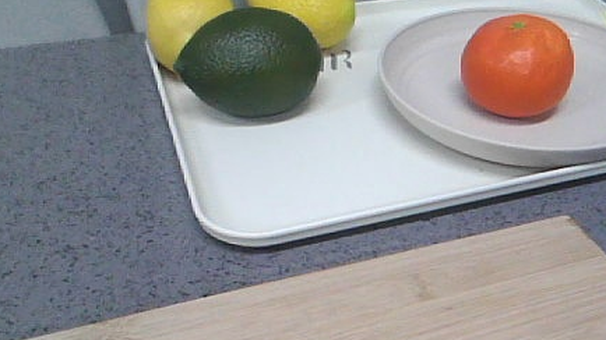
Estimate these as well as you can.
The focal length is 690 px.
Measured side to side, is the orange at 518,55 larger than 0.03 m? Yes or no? Yes
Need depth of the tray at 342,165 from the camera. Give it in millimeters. The tray at 342,165 sits about 407 mm away.
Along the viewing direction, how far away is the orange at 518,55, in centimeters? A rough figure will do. It's 42 cm away.
